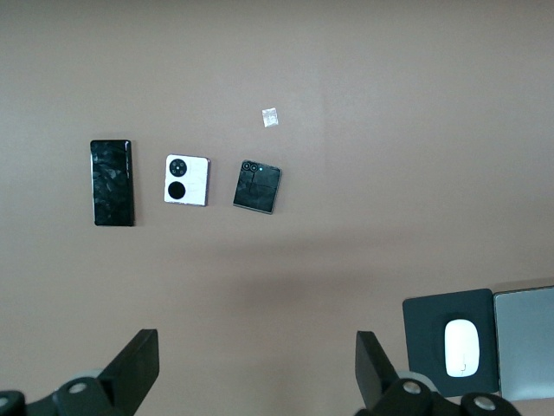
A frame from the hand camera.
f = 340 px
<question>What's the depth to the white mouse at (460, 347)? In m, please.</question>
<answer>Around 0.609 m.</answer>
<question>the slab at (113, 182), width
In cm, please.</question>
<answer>About 7.6 cm across.</answer>
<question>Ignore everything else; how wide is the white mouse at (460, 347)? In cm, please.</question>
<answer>I'd put it at 6.0 cm.</answer>
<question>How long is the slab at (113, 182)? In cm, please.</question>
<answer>Around 15.4 cm, longest side.</answer>
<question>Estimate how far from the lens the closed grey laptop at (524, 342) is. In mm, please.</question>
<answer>608 mm from the camera.</answer>
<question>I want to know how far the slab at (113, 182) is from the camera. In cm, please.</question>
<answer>Maybe 60.7 cm.</answer>
